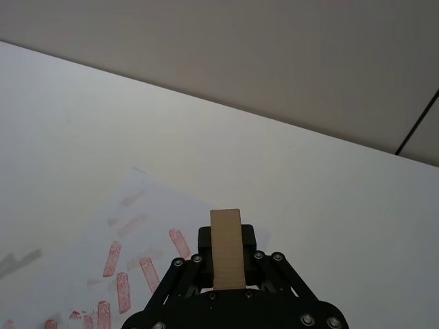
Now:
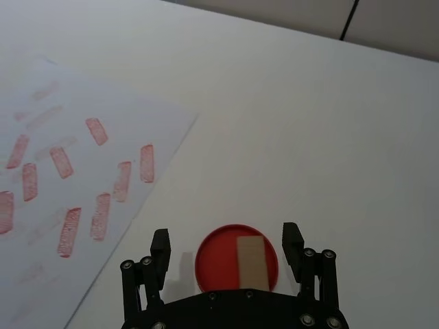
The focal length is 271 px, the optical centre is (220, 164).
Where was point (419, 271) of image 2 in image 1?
out of view
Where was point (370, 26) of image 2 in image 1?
[427, 146]
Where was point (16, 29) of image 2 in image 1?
[109, 133]
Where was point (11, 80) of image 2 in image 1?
[105, 184]
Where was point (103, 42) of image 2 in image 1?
[181, 149]
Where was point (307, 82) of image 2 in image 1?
[370, 202]
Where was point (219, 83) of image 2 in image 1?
[287, 199]
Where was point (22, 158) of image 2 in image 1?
[116, 266]
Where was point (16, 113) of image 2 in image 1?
[109, 218]
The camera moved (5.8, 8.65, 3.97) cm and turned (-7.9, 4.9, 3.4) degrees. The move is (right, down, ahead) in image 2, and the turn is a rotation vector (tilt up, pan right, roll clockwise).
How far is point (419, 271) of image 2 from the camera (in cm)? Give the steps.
In image 1: out of view, so can't triangulate
Depth by eye ≈ 22.1 cm
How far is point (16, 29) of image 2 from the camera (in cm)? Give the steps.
In image 1: (109, 133)
Lens distortion: small
Without the rotation = (109, 133) rotated by (7.9, -4.9, -3.4) degrees = (75, 100)
Parallax in y = 100 - 29 = 71 px
Pixels from centre = 100 - 164 = -64 px
Depth = (focal length · move down - pixels from centre · move ahead) / parallax = (271 · 8.65 - (-64) · 3.97) / 71 = (2344.15 - (-254.08)) / 71 = 2598.23 / 71 = 36.6 cm
